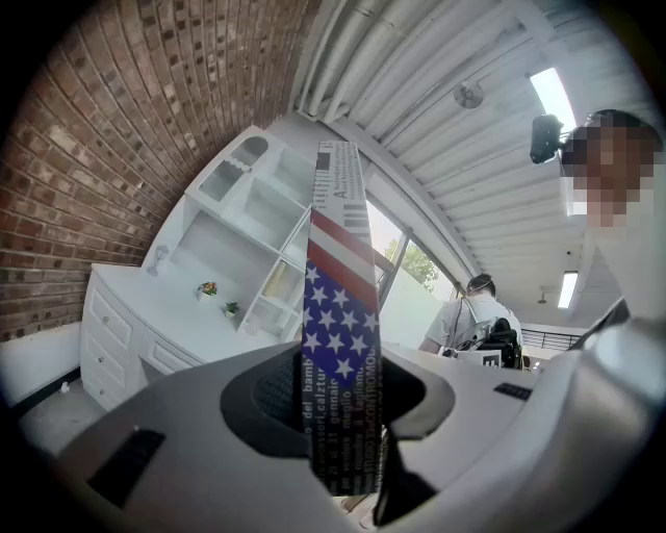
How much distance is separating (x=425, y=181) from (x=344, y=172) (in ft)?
6.97

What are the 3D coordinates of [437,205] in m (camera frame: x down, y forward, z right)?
(-0.812, 1.826, 1.390)

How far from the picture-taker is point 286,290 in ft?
3.79

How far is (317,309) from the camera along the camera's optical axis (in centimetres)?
8.8

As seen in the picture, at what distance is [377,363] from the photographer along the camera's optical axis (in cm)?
7.7

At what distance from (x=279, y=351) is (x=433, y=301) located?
2.89 m

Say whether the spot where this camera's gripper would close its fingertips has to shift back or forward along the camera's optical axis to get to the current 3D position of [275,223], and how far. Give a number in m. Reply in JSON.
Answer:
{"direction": "forward", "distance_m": 0.978}

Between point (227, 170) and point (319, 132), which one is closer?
point (227, 170)

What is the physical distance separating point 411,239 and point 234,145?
2291 mm

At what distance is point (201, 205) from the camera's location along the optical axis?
28.49 inches

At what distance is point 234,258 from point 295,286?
0.49 m

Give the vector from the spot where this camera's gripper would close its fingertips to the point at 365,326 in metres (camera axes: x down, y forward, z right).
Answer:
(-0.019, -0.026, 0.010)

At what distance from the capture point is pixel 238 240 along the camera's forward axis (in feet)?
3.39

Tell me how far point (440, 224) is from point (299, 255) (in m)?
1.92

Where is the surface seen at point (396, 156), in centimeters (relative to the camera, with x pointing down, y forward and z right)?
(-127.9, 155.4, 73.0)

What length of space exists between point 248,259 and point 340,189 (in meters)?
1.14

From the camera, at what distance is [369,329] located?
8.4cm

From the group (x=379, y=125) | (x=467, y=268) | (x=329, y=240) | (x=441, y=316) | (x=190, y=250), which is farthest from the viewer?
(x=467, y=268)

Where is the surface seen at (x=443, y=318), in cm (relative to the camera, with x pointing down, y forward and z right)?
(24.5, 62.7, 50.9)

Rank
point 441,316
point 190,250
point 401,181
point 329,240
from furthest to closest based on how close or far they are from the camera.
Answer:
point 401,181 → point 190,250 → point 441,316 → point 329,240

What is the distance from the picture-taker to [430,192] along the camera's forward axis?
1.74m

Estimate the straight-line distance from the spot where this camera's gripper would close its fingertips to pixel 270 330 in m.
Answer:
1.15

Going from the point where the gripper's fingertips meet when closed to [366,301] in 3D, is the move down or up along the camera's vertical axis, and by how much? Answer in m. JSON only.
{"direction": "up", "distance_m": 0.032}

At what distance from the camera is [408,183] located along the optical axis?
1.62 meters

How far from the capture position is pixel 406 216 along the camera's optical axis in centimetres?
195.2

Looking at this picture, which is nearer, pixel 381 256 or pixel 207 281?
pixel 207 281

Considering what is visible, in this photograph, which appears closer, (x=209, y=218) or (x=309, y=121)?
(x=209, y=218)
